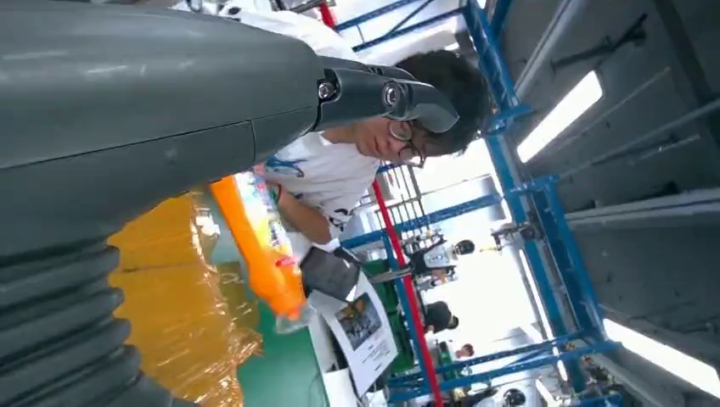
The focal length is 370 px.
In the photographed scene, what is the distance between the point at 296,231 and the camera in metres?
0.974

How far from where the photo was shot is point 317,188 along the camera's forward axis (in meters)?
0.909

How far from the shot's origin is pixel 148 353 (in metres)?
0.375

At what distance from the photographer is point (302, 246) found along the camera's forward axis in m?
0.987

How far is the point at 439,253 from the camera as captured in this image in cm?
451.5

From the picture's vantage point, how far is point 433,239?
468.6 cm

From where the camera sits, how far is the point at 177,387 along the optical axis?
397 millimetres
